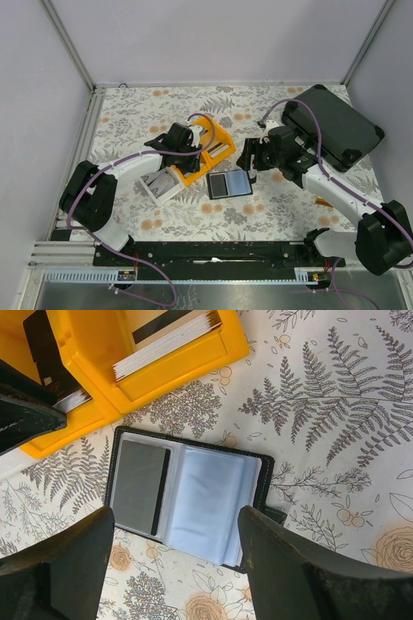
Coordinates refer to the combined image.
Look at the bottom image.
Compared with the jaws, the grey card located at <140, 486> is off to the left.
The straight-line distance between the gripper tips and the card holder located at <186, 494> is 11.6 cm.
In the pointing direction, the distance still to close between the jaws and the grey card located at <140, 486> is 9.5 cm.
